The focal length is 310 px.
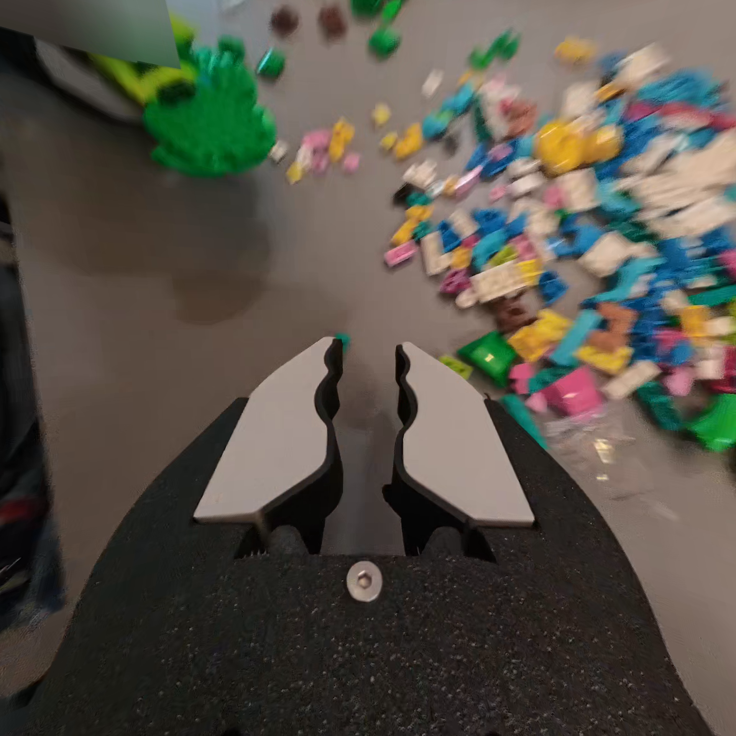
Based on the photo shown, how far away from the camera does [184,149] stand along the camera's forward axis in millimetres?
139

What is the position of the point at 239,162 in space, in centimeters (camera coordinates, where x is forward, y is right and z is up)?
(14.4, -6.0, 9.5)

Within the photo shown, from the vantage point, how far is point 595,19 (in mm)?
213

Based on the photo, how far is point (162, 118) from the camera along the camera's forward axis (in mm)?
143

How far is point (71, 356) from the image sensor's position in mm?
187

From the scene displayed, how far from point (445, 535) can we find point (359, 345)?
0.421ft

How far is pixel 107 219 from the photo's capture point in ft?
0.670

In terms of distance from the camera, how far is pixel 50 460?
0.575 ft

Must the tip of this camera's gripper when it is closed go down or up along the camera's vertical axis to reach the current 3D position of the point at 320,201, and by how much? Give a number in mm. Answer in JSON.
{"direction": "up", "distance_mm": 96}

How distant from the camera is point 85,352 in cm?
18.7

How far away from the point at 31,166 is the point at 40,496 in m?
0.258

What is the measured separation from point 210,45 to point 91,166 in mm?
126

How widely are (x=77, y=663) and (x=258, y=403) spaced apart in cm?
5.7

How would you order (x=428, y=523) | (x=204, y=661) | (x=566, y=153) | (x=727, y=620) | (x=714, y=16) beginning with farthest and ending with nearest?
(x=714, y=16), (x=566, y=153), (x=727, y=620), (x=428, y=523), (x=204, y=661)

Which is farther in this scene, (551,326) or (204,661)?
(551,326)

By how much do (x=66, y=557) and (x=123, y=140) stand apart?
0.265 meters

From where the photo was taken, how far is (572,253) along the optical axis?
0.580 feet

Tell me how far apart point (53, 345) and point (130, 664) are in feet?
0.737

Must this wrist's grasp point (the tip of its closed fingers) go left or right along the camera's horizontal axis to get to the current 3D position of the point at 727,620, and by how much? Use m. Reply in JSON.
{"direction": "right", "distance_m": 0.163}

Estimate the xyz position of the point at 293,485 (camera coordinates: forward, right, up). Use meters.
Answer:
(0.068, -0.016, -0.026)

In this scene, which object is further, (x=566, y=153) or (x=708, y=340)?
(x=566, y=153)

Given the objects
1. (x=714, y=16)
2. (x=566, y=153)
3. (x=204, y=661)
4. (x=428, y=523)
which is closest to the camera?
(x=204, y=661)

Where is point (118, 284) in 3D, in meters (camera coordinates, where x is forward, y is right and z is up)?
(0.194, -0.157, 0.052)

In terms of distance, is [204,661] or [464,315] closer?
[204,661]

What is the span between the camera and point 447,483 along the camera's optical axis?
0.069 metres

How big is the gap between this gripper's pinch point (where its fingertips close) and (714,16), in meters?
0.330

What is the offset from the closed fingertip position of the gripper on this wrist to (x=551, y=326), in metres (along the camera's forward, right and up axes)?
(0.025, 0.100, 0.013)
